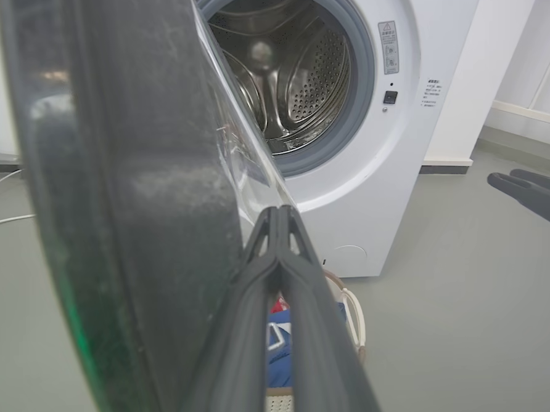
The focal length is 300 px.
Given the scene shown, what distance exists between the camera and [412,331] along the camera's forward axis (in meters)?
0.686

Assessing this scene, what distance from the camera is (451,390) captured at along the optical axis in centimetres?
58.1

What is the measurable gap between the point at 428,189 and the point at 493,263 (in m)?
0.409

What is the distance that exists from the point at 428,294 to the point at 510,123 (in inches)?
59.74

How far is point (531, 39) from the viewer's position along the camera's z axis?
1.425 metres

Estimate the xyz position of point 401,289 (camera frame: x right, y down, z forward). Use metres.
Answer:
(0.333, 0.221, 0.787)

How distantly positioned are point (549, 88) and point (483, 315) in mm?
1509

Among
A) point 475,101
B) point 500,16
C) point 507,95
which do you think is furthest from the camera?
point 507,95

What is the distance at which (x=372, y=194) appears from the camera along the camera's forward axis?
61.6 cm

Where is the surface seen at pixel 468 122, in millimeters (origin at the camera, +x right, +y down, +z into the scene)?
(807, -348, 1197)

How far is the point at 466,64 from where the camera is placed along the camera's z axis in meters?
1.047

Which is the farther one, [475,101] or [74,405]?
[475,101]

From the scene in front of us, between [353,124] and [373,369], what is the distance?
490 millimetres

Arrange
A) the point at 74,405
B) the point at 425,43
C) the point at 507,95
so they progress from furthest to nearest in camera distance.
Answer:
the point at 507,95 > the point at 74,405 > the point at 425,43

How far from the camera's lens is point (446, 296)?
0.769 meters

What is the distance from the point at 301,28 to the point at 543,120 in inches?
63.75

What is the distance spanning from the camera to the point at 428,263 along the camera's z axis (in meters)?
0.866

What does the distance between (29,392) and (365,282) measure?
735 millimetres

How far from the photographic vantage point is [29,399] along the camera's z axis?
21.52 inches

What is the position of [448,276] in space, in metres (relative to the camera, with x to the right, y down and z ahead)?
(0.486, 0.200, 0.825)

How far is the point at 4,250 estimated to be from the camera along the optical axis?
83.8 centimetres

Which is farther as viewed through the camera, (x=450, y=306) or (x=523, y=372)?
(x=450, y=306)

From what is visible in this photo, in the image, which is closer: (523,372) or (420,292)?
(523,372)
